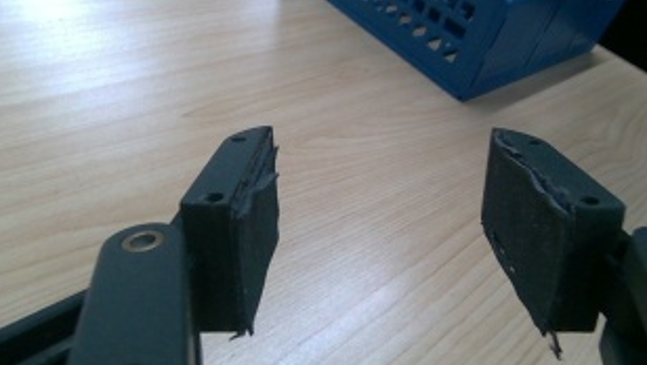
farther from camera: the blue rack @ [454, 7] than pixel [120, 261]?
Yes.
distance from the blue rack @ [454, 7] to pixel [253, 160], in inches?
12
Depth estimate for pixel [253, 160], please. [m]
0.10
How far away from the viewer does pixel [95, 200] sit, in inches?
9
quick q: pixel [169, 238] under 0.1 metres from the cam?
Yes.
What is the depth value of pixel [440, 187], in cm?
29
